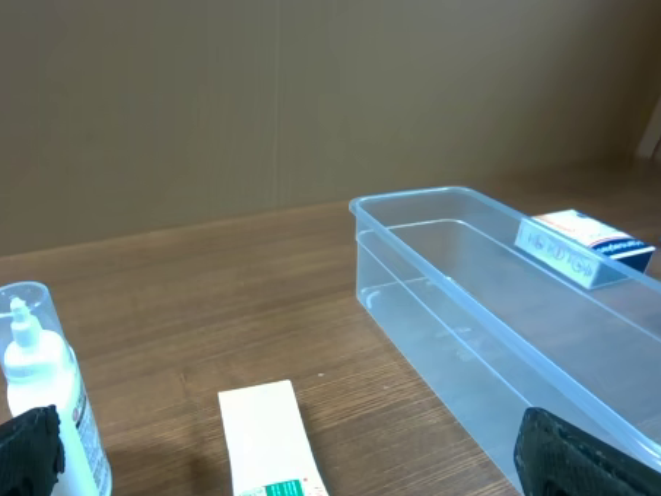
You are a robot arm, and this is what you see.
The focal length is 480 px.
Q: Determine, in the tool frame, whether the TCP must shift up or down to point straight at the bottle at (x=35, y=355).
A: Down.
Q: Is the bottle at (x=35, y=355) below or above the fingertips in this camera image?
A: Above.
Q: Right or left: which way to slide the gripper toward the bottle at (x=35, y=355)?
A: Left.
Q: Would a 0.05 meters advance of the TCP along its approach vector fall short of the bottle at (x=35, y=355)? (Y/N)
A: Y.
